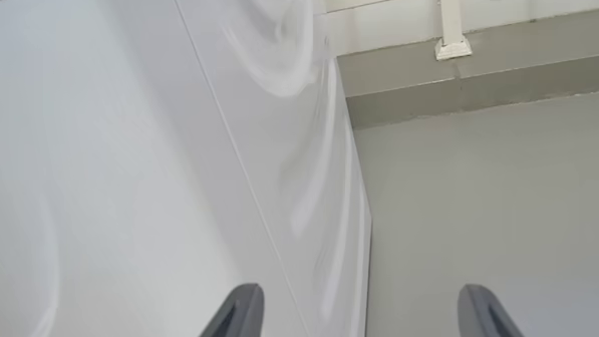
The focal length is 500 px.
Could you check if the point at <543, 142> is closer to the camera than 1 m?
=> Yep.
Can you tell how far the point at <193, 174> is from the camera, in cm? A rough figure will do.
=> About 22 cm.
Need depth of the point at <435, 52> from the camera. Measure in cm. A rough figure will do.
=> About 93 cm.
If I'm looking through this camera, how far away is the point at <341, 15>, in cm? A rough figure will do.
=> About 96 cm.
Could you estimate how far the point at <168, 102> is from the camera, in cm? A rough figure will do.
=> About 21 cm.
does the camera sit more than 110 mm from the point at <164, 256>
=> Yep.
